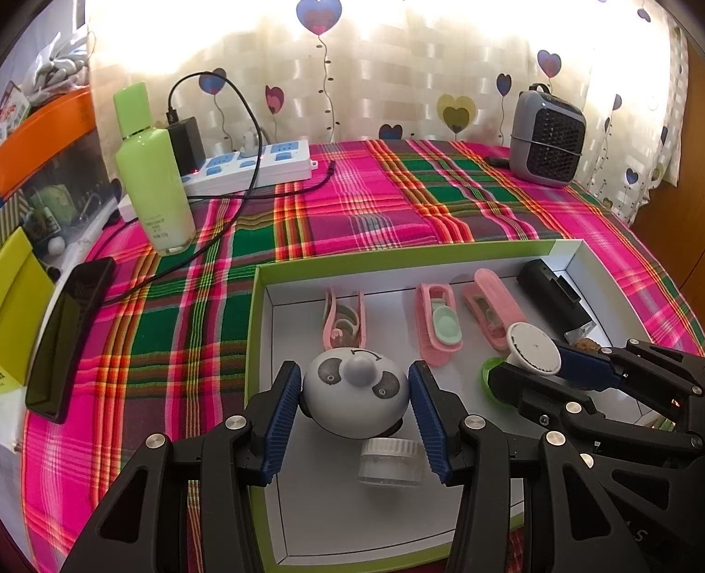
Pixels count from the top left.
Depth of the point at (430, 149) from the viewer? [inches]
14.6 inches

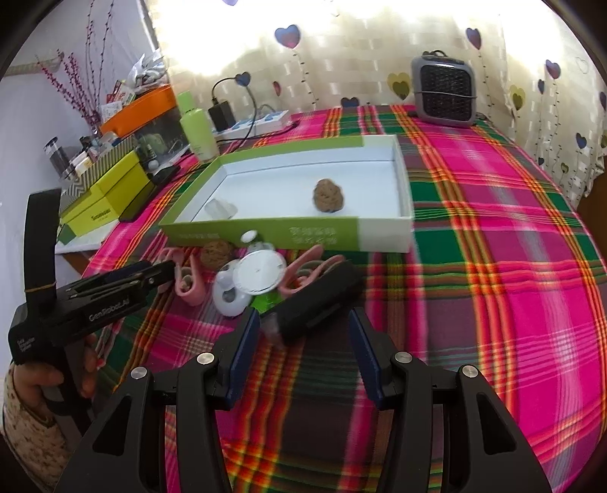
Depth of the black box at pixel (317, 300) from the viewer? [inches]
5.1 inches

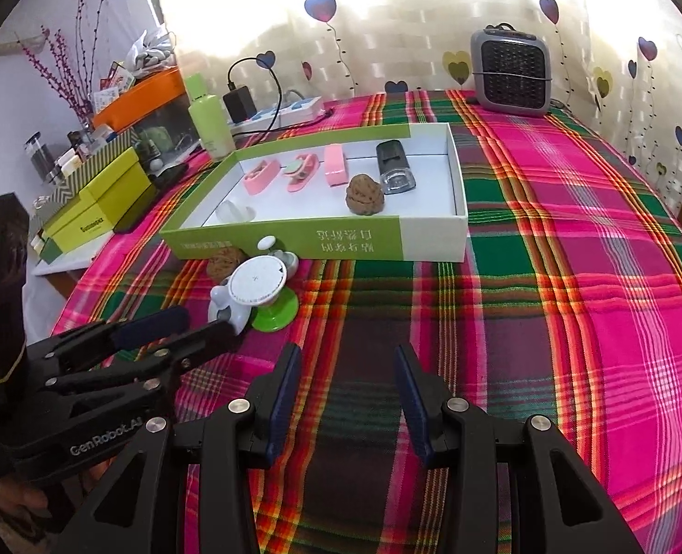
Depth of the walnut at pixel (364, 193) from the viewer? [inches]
7.6 inches

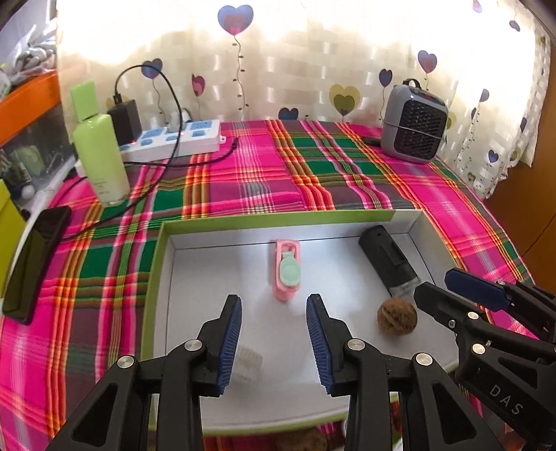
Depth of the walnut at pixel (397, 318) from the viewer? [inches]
5.3 inches

